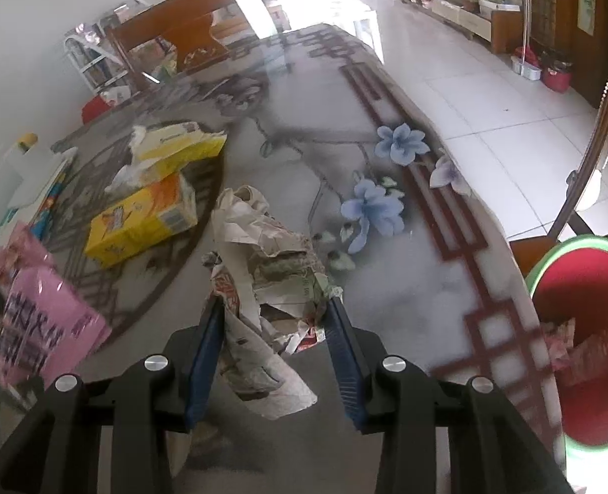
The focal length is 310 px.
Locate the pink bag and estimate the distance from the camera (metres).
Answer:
[39, 319], 0.134 metres

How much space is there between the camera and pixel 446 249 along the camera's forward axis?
0.21 meters

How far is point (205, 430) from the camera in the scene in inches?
7.10

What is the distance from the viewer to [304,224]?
0.26m

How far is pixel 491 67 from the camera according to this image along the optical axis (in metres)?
1.57

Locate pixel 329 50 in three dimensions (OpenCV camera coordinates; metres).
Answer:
(0.053, -0.337, 0.452)

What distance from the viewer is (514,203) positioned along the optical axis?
1030 millimetres

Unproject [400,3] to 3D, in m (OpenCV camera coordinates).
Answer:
(1.255, -2.864, 2.683)

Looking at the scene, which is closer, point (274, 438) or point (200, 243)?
point (274, 438)

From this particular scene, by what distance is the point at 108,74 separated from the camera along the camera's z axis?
855 mm

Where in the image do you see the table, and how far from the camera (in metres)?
[398,294], 0.205 metres

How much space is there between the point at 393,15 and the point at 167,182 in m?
3.35

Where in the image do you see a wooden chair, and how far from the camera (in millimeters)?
(183, 24), 547 millimeters

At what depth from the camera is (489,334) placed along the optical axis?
6.71 inches

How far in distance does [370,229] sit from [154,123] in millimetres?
444

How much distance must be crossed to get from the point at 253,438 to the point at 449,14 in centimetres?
310.9

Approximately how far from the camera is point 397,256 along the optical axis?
8.70 inches

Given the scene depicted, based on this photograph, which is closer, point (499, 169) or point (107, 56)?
point (107, 56)

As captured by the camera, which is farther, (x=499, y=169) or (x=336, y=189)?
(x=499, y=169)

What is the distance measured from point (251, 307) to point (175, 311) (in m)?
0.15
